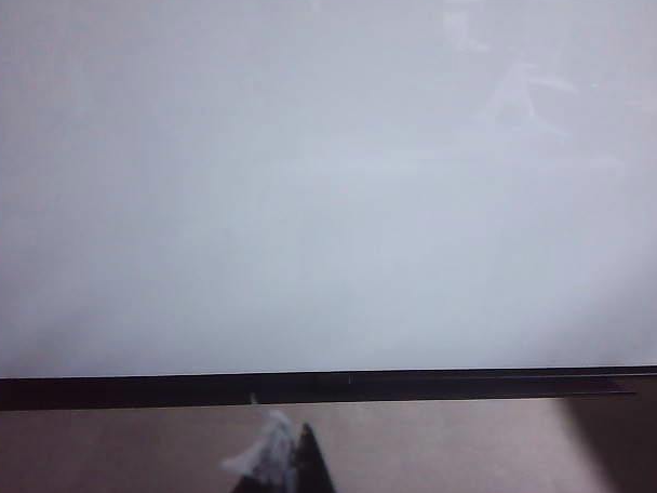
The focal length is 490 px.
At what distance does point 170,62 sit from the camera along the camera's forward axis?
0.353 meters

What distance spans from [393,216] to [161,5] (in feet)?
0.753

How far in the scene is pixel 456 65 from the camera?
0.361m

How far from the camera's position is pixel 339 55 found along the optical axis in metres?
0.355

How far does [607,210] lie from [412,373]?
9.07 inches

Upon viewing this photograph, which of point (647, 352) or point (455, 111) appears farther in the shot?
point (647, 352)

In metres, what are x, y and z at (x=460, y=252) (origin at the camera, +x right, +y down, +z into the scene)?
(0.116, 0.005, 0.427)

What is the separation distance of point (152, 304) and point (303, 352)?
0.467 ft

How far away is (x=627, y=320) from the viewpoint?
466 mm

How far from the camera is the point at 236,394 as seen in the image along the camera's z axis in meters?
0.463

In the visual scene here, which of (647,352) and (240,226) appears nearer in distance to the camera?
(240,226)

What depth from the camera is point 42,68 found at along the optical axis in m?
0.352

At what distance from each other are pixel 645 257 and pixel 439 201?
7.92 inches

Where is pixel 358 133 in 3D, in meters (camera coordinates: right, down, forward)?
(0.023, -0.088, 0.380)

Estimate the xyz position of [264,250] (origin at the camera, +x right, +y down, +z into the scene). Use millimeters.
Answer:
(-55, 3, 418)

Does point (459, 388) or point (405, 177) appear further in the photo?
point (459, 388)

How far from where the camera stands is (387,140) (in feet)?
1.256

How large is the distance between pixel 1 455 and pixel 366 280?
0.329 m

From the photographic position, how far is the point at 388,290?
440 mm

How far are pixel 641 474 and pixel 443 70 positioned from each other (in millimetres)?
349

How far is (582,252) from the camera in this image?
433 millimetres
